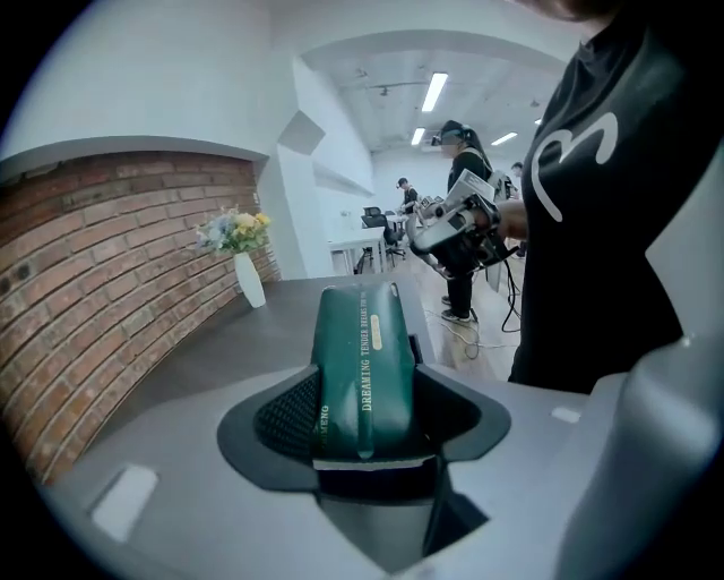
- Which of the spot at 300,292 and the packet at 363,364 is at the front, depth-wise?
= packet at 363,364
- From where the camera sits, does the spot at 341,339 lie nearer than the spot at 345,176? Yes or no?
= Yes
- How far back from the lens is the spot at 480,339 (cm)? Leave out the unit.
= 111.7
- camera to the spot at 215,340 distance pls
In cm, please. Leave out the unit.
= 40.8
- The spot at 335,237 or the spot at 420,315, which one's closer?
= spot at 420,315
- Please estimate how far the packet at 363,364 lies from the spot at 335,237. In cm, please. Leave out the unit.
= 178.9
